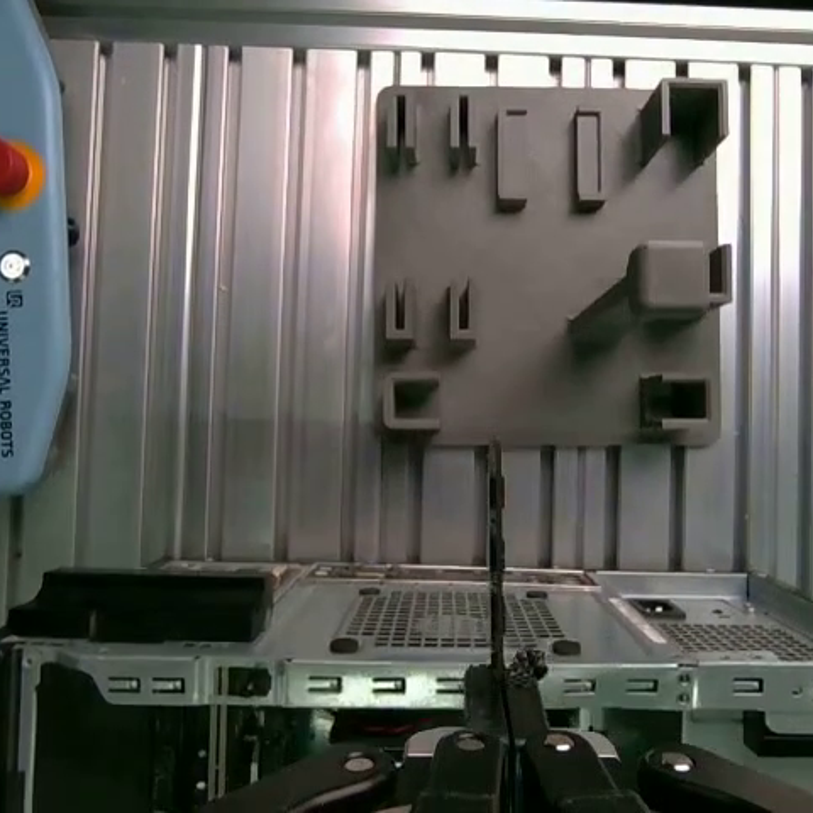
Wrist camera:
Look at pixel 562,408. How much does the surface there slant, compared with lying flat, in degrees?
2°
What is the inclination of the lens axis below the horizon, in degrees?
86°
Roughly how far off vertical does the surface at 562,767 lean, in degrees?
0°
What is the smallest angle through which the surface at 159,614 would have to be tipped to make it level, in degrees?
48°
